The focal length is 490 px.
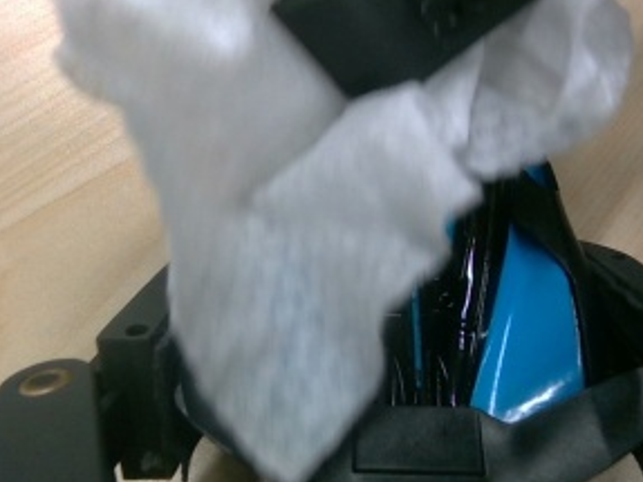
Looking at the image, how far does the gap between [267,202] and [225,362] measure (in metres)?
0.022

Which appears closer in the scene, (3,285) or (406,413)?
(406,413)

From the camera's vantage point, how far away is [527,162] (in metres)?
0.070

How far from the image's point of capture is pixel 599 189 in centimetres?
12.2

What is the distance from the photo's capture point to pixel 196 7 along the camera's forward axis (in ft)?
0.206

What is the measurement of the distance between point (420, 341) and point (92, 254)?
0.083 m

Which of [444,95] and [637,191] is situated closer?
[444,95]

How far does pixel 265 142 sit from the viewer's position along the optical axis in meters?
0.070

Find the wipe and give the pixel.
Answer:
[323, 252]

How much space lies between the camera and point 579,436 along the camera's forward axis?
61 mm

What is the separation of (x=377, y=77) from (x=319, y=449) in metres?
0.054

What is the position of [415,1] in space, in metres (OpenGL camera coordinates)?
(0.013, 0.034, -0.068)

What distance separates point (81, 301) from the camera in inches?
4.44

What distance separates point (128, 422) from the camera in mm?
62

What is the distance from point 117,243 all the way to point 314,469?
8.0 cm

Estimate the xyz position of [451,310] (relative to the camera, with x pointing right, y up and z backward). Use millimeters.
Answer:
(21, -11, -78)

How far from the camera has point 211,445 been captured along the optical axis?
0.314 ft
